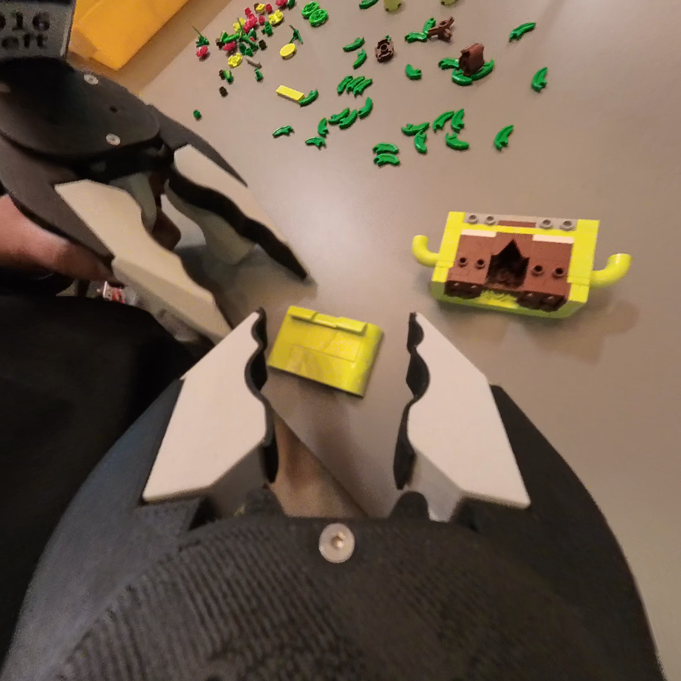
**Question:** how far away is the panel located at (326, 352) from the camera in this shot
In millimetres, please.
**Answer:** 171 mm

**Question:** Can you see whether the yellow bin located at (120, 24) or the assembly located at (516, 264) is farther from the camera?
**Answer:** the yellow bin

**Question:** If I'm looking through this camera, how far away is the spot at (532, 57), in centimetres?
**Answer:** 20.5 cm

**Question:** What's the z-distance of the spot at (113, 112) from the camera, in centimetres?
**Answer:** 15.3 cm

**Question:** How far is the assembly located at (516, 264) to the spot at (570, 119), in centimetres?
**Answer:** 11.9 cm

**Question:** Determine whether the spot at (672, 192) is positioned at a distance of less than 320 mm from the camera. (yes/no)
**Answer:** yes

